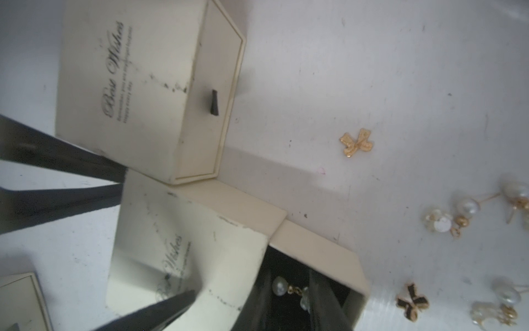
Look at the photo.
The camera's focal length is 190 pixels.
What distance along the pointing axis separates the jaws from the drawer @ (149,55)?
Approx. 0.040 meters.
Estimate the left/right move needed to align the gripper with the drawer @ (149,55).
0.064 meters to the left.
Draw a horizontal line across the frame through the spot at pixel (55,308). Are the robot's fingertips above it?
Yes.
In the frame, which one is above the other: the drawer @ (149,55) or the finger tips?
The drawer @ (149,55).
